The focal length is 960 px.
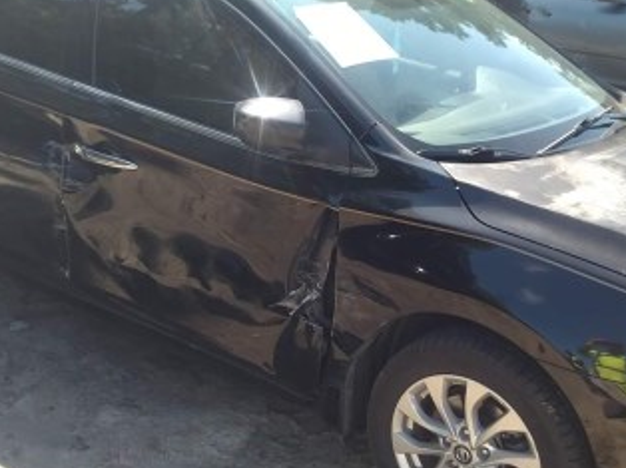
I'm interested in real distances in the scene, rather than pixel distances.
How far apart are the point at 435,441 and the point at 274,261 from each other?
0.72 meters

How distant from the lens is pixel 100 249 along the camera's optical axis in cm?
337

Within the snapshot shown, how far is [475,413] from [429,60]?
127cm

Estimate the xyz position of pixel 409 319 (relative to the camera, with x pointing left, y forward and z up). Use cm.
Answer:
(-27, 268, -24)

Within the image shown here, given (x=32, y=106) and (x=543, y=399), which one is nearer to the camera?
(x=543, y=399)

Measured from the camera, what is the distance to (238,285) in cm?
303

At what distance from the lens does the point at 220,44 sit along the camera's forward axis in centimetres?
309

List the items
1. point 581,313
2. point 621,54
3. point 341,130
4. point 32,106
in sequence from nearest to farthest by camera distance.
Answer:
point 581,313, point 341,130, point 32,106, point 621,54

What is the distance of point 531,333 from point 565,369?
12 centimetres

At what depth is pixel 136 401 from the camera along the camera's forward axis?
3486mm

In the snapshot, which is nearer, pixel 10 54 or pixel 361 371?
pixel 361 371

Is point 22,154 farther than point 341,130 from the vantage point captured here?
Yes

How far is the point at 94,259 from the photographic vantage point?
341 cm

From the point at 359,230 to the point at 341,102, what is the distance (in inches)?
15.6

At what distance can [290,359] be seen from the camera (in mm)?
2975

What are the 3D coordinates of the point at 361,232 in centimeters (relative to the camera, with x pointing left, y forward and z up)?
(-14, 273, 1)

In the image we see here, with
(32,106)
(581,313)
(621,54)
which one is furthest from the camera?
(621,54)

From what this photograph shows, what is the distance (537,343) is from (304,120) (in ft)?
3.04

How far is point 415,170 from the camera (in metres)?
2.71

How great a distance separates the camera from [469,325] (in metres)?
2.57

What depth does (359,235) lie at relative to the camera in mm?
2730

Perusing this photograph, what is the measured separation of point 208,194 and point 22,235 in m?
0.96

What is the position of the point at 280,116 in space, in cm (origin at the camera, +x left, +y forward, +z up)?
(9, 272, 33)
